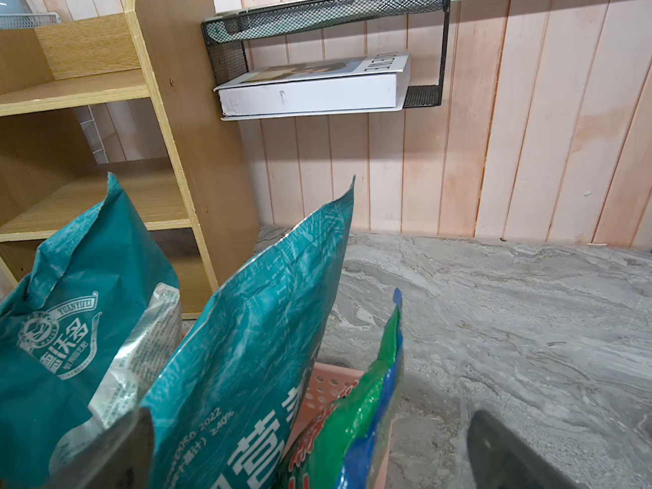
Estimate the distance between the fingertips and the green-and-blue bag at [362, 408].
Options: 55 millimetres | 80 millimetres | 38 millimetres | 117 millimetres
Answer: 55 millimetres
